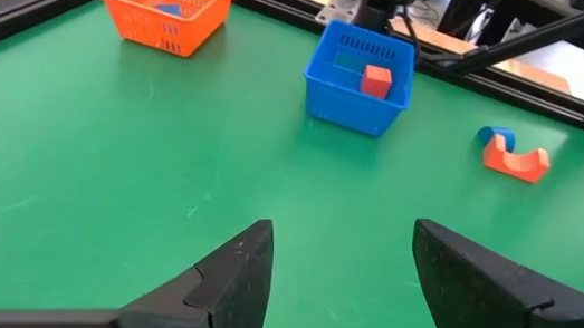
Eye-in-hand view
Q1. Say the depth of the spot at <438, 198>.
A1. Looks like 36.3 centimeters.

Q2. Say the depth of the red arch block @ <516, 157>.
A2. Looks like 40.2 centimeters.

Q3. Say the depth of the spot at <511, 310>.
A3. Looks like 5.9 centimeters.

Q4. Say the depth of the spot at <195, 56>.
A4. Looks like 45.9 centimeters.

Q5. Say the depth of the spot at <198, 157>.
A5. Looks like 34.6 centimeters.

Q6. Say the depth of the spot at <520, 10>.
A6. Looks like 74.8 centimeters.

